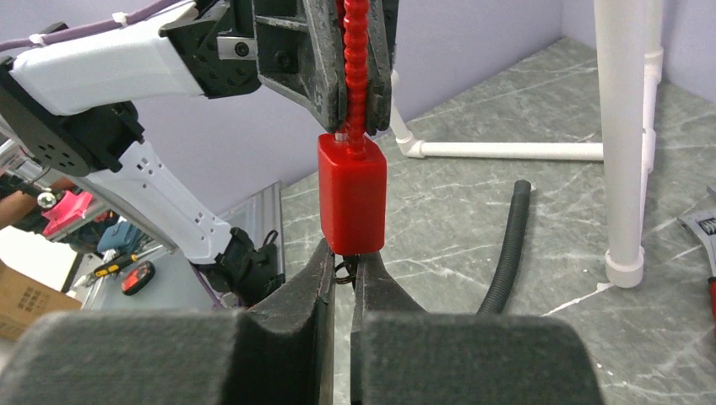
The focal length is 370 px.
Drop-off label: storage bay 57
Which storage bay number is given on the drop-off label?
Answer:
The label gives storage bay 57.
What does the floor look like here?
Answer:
It is grey with white, marble-like veins.
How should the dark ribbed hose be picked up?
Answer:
Grip it gently around its middle and lift it without crushing or kinking it.
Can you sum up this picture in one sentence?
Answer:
A robot gripper's dark fingers are in the foreground near a red padlock-like block held by another robot arm, with white pipes and a dark hose on the floor behind.
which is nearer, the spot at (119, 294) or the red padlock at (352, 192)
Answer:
The red padlock at (352, 192)
